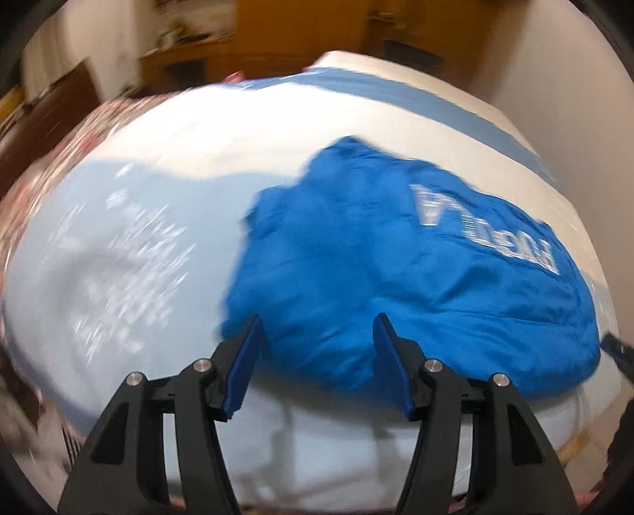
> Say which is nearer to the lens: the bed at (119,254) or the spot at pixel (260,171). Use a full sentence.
Of the two, the bed at (119,254) and the spot at pixel (260,171), the one nearest the camera is the bed at (119,254).
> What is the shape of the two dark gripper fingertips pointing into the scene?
They are narrow and taper to a point at the tips.
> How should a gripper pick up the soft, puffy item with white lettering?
Pinch a fold of the fabric gently and lift slowly so that it doesn't slip or snag.
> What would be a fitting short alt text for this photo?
Gripper facing a puffy blue garment on a bed
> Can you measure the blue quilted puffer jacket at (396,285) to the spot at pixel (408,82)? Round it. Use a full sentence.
As the crow flies, the blue quilted puffer jacket at (396,285) to the spot at pixel (408,82) is 84 cm.
